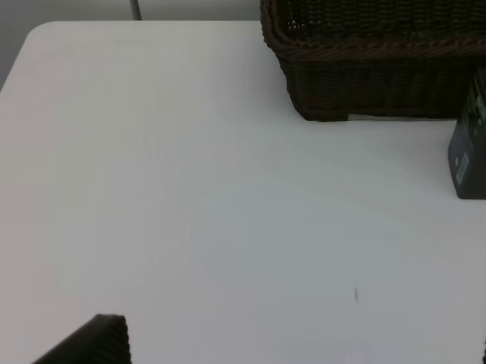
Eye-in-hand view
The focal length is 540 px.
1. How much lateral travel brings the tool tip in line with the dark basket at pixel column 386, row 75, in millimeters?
Should be 83 millimeters right.
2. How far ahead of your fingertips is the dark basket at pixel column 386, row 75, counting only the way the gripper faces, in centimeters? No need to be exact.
Looks like 38 centimeters.
